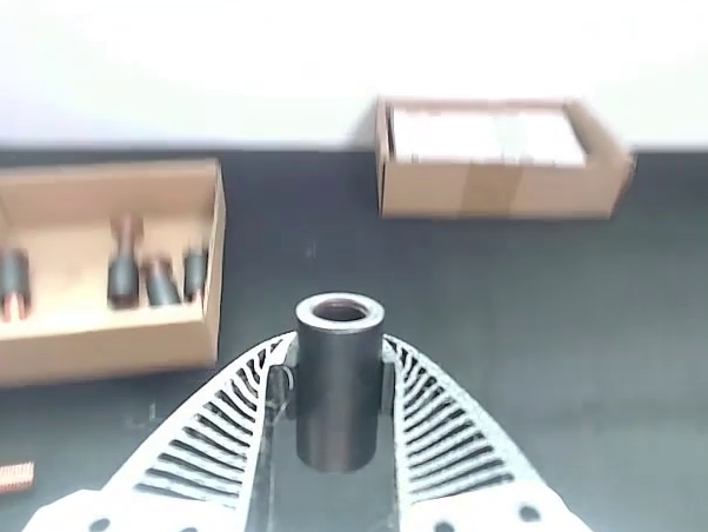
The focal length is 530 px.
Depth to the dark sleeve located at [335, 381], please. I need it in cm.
11.7 centimetres

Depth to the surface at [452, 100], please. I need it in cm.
48.3 centimetres

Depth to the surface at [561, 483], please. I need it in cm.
26.2 centimetres

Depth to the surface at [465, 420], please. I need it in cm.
9.9 centimetres

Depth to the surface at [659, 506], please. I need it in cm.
25.4 centimetres

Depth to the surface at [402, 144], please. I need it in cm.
43.4 centimetres

